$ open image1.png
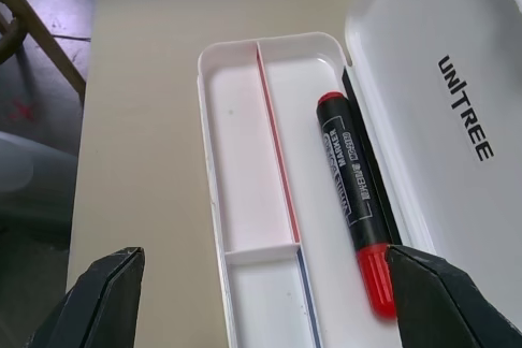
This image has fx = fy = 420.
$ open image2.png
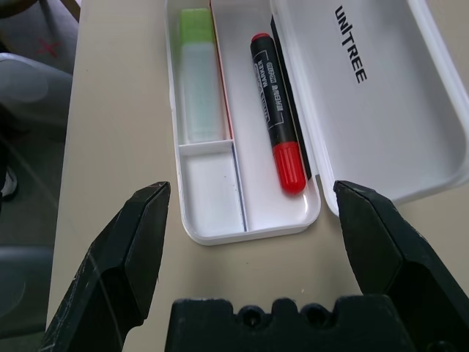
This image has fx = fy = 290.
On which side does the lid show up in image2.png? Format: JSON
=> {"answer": "right"}
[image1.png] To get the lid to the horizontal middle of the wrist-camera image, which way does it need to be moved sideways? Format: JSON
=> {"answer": "left"}
